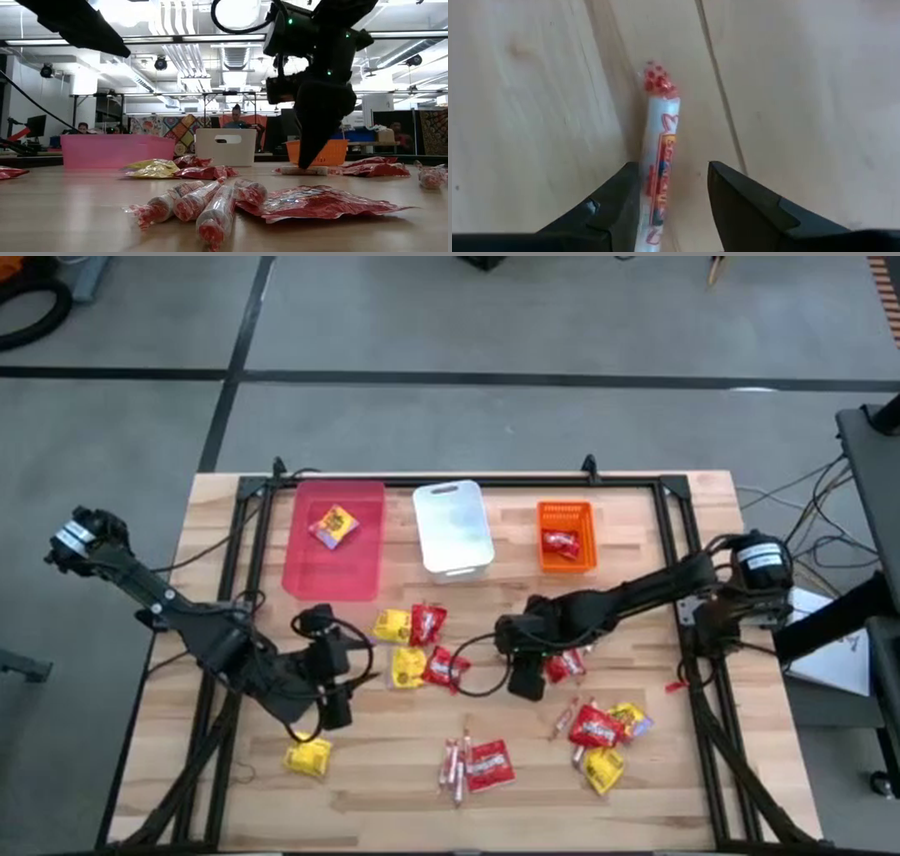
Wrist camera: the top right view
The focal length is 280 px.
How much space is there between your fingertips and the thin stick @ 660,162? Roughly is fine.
Around 1 cm.
